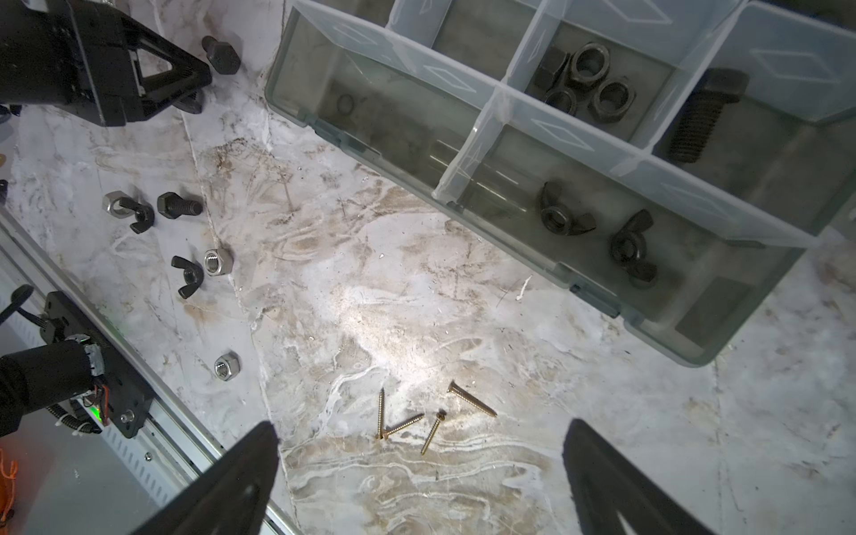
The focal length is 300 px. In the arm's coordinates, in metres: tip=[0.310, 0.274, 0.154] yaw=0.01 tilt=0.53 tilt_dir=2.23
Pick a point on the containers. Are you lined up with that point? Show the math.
Containers: pixel (473, 153)
Going straight down, the gripper lands at: (481, 328)
Offset right in the image ≈ 0.001 m
Offset up in the image ≈ 0.107 m
Image right, in the arm's axes = (cos(yaw), sin(yaw)) = (cos(0.01), sin(0.01)) = (1.000, 0.010)
Image up, in the arm's axes = (-sin(yaw), cos(yaw)) = (-0.010, 1.000)
Move = offset right × image right + offset up × image up = 0.001 × (1.000, 0.010) + 0.107 × (-0.010, 1.000) = (0.000, 0.107) m
Target = tip + move = (0.310, 0.274) + (0.000, 0.107) = (0.310, 0.381) m
Distance to move = √(0.000² + 0.107²) = 0.107 m
Lined up (within 0.02 m)? 0.107 ≥ 0.02, so no
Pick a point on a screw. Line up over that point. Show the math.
Screw: pixel (699, 116)
Going straight down, the gripper lands at: (481, 328)
Offset right in the image ≈ 0.116 m
Offset up in the image ≈ 0.121 m
Image right, in the arm's axes = (cos(yaw), sin(yaw)) = (cos(0.01), sin(0.01)) = (1.000, 0.010)
Image up, in the arm's axes = (-sin(yaw), cos(yaw)) = (-0.010, 1.000)
Move = offset right × image right + offset up × image up = 0.116 × (1.000, 0.010) + 0.121 × (-0.010, 1.000) = (0.115, 0.122) m
Target = tip + move = (0.310, 0.274) + (0.115, 0.122) = (0.425, 0.396) m
Distance to move = √(0.115² + 0.122²) = 0.168 m
Lined up before the move (within 0.02 m)? 0.168 ≥ 0.02, so no
